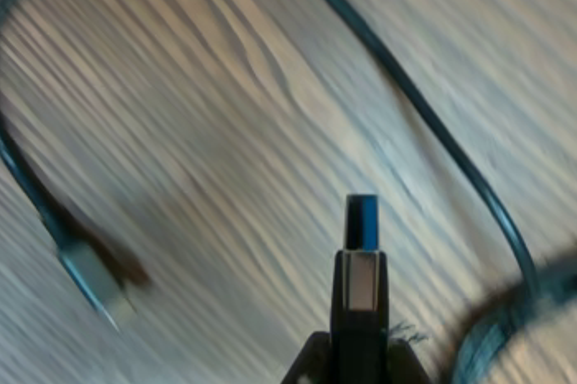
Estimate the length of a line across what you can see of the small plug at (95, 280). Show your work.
Real size ≈ 3.2 cm
Edge pixels: (70, 244), (124, 321)
Size in pixels = √((124 − 70)² + (321 − 244)²) = 94 px
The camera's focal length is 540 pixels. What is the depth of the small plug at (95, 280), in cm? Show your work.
Depth = focal length × real size ÷ size in pixels = 540 × 3.2 ÷ 94 = 18.4 cm
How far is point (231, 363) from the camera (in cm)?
19.2
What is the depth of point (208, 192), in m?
0.184
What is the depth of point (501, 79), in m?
0.203
